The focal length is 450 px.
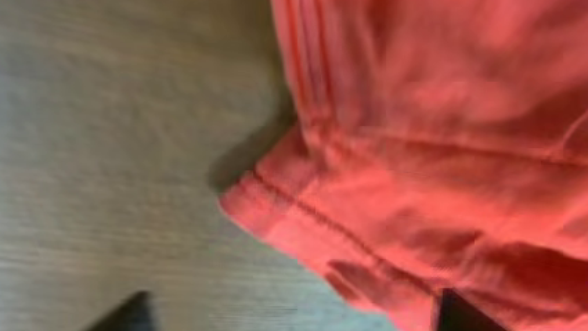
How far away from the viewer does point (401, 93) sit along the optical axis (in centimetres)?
12.7

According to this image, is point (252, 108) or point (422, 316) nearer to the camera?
point (252, 108)

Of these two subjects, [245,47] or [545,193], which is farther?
[545,193]

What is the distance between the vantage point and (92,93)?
4.58 inches

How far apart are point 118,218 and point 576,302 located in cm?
16.3

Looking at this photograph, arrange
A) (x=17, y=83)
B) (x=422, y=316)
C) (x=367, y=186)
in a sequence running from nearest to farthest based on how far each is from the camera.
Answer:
(x=17, y=83)
(x=367, y=186)
(x=422, y=316)

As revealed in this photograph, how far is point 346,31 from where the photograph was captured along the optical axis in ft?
0.381

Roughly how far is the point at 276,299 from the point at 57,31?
10.9 centimetres

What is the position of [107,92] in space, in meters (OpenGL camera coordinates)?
(-0.048, 0.019, -0.117)

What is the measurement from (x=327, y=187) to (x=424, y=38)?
5.1 centimetres

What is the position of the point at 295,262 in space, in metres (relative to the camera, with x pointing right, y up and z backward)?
(0.001, -0.033, -0.155)

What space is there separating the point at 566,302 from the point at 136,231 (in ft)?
0.505

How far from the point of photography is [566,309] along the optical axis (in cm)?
16.4

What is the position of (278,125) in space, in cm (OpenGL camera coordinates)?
(-0.4, 1.2, -12.9)

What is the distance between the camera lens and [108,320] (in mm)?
79

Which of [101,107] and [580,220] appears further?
[580,220]

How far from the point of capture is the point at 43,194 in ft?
0.418

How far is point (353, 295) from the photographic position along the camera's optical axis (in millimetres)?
162

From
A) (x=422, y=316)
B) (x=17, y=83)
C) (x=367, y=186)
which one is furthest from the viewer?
(x=422, y=316)

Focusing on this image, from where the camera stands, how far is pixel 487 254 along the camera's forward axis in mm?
160

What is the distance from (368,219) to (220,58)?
0.227ft

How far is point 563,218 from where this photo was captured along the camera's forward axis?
15.1 centimetres

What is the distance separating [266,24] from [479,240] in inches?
4.09
